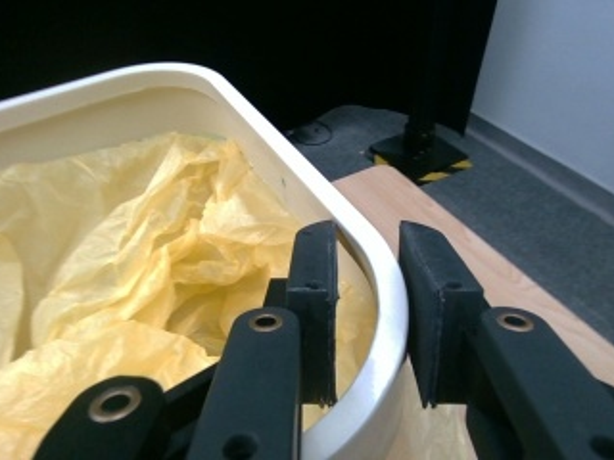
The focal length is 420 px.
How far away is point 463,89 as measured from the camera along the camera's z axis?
58.22 inches

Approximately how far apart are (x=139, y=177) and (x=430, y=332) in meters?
0.180

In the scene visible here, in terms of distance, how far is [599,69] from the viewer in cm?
123.3

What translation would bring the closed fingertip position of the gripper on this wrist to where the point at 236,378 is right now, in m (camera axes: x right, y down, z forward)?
(-0.025, 0.013, -0.055)

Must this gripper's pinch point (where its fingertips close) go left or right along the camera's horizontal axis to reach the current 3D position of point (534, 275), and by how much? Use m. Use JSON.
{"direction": "right", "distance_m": 0.665}

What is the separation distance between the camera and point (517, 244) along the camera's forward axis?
1.300 meters

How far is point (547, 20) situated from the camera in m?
1.318

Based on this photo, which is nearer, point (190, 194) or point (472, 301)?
point (472, 301)

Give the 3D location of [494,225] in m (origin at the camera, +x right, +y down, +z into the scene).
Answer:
(0.635, -0.016, 1.376)

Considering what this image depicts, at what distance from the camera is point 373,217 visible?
59.2 centimetres

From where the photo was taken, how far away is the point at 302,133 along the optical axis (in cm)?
176.3

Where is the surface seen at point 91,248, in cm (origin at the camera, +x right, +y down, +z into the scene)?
(-9.5, 0.8, 18.9)

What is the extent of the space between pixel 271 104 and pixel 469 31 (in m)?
0.706

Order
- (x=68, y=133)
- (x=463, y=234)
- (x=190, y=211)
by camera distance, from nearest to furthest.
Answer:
1. (x=190, y=211)
2. (x=68, y=133)
3. (x=463, y=234)

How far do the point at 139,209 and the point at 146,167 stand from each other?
3.2cm

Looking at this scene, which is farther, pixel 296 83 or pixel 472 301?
pixel 296 83

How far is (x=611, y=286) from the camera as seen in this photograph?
1.146 meters

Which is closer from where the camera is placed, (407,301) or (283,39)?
(407,301)

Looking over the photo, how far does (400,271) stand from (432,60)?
1.463 metres

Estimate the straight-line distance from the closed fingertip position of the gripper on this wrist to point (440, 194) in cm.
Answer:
148.8

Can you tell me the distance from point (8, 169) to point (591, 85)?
5.115 ft

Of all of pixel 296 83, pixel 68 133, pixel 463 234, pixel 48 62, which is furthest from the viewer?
pixel 296 83

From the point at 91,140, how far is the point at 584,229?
150.9 centimetres

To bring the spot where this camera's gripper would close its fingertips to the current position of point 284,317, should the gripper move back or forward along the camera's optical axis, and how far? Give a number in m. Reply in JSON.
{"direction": "back", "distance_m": 0.042}

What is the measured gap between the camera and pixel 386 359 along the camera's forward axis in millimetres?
78

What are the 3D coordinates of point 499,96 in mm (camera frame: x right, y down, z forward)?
(765, -529, 1604)

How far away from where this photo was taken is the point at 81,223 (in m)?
0.206
